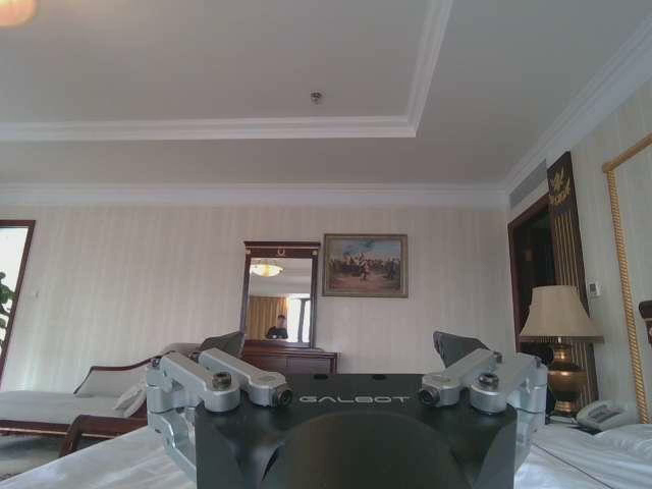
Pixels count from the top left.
Operator: Please report the distance between the lens and the surface at column 134, row 277. Report lengths in m. Number only.
Robot: 3.88
Operator: Please report the distance between the lens and the surface at column 568, row 263. Report lengths in m. Number only.
Robot: 2.57
Operator: Please report the distance between the lens and the surface at column 210, row 136. Report lengths in m. Number only.
Robot: 3.09
